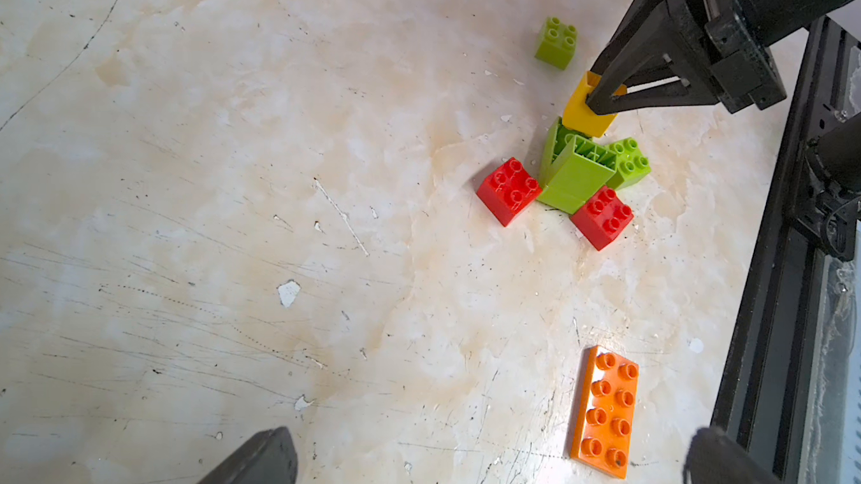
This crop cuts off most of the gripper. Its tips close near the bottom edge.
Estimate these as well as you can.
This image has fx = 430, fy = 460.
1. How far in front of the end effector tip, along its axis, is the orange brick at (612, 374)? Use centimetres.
13.4 centimetres
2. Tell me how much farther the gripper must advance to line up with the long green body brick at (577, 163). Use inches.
7.9 inches
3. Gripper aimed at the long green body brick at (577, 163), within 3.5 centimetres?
no
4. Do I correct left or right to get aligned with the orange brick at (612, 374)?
right
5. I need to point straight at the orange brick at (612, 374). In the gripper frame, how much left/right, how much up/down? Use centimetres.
right 8.1 centimetres, down 11.6 centimetres
